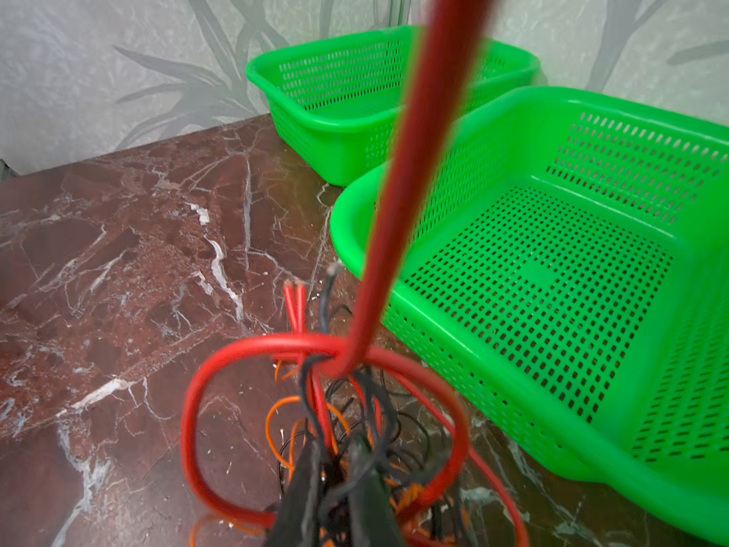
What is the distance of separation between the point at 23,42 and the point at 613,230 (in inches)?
30.53

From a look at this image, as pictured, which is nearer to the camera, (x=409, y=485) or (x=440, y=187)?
(x=409, y=485)

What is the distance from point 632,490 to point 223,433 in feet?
0.726

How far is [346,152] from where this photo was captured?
35.0cm

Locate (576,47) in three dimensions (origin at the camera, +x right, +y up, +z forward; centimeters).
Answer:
(27.7, 28.1, 44.6)

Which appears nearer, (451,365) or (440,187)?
(451,365)

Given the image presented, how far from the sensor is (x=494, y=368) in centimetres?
15.3

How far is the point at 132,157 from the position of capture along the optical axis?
43.5cm

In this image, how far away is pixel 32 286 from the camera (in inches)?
10.85

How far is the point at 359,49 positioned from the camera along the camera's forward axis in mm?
529

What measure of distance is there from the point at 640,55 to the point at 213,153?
0.558m

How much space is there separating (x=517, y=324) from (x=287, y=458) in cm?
21.4

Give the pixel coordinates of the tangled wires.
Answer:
[330, 393]

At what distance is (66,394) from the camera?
0.215 metres

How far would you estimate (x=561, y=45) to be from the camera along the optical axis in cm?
45.9

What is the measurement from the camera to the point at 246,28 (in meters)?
0.509

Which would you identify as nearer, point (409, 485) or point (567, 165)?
point (409, 485)

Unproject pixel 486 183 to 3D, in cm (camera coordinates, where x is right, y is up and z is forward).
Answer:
(14.6, 10.2, 39.8)
